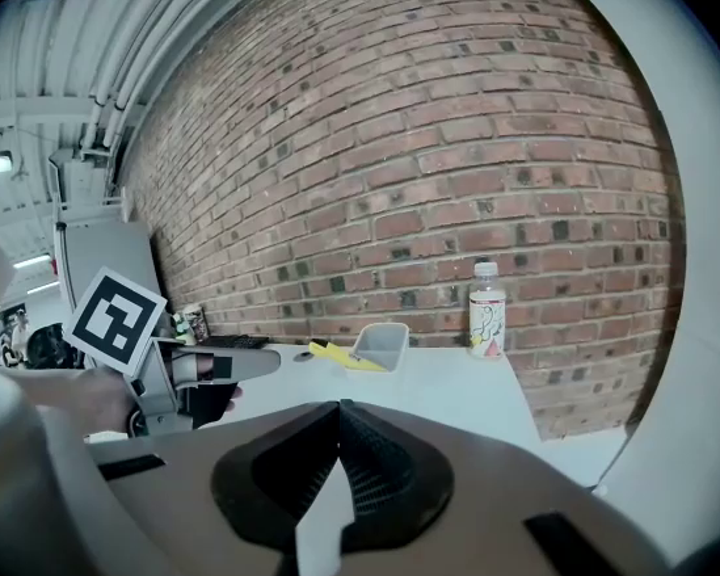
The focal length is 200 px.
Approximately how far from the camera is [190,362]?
4.89 inches

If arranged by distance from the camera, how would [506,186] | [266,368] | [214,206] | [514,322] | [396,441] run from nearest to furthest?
[396,441]
[266,368]
[506,186]
[514,322]
[214,206]

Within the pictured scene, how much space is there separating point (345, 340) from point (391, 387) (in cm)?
27.7

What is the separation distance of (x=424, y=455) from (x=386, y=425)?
24mm

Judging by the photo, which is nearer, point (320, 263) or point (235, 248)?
point (320, 263)

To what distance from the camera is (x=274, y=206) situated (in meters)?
0.525

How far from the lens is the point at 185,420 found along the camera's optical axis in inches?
4.39

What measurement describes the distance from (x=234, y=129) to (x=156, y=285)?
0.952 meters

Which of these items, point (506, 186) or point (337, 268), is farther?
point (337, 268)

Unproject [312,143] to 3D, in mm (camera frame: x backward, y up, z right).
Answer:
(-448, 377, -114)

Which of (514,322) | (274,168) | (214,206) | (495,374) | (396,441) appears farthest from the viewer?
(214,206)

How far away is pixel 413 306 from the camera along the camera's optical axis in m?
0.456

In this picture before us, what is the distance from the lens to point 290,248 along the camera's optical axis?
1.759ft

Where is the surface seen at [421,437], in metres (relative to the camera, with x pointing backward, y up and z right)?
(-0.065, -0.058, 0.025)

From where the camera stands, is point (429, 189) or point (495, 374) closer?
point (495, 374)

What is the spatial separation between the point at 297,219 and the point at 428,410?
520 mm

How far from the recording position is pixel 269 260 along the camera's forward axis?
572mm

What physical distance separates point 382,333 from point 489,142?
45.6 cm

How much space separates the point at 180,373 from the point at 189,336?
0.834 metres

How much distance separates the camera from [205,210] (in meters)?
0.635

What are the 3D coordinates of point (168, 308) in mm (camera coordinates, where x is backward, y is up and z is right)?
(-961, -118, -1253)

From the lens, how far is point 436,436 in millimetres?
66

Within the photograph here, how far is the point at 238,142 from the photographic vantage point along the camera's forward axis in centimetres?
51.9
